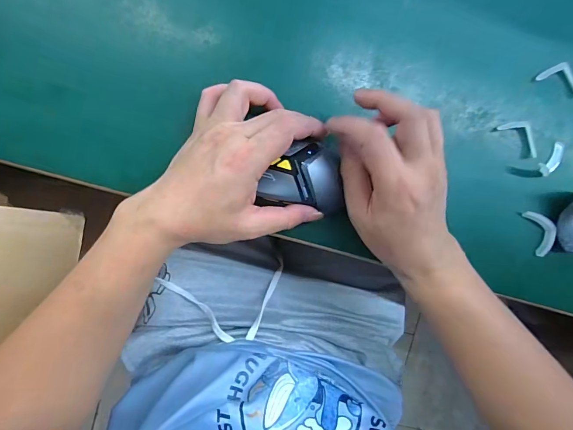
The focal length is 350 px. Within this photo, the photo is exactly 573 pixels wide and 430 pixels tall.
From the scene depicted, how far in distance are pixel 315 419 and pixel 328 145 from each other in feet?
0.80

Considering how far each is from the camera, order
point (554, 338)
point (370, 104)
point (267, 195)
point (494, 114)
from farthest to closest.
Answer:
point (554, 338), point (494, 114), point (267, 195), point (370, 104)

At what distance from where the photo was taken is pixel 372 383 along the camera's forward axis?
16.85 inches

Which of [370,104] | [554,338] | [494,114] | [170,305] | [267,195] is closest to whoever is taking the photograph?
[370,104]

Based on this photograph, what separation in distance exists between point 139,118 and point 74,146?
72 mm

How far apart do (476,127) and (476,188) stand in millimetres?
59

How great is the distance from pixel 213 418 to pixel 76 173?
258 mm

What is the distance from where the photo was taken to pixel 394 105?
0.834 ft

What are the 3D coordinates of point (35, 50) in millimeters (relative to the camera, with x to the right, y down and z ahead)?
(-214, -141, 301)

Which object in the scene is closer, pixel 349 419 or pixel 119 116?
pixel 349 419

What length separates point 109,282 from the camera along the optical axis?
10.58 inches

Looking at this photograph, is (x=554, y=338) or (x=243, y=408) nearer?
(x=243, y=408)

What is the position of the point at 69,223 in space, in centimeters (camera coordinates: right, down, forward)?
(-20.9, 0.8, 34.1)

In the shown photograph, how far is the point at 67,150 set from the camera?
0.33 metres

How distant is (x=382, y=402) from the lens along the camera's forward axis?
42.7cm

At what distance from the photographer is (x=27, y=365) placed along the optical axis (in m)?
0.27

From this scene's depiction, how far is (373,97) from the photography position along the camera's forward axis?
261 millimetres

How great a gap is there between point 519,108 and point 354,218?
0.21m

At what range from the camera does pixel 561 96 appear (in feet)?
1.11

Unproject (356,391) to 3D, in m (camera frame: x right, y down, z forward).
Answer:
(0.081, 0.204, 0.401)

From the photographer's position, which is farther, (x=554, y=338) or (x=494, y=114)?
(x=554, y=338)

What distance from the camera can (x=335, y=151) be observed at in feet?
0.98

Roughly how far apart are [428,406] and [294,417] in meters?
0.93
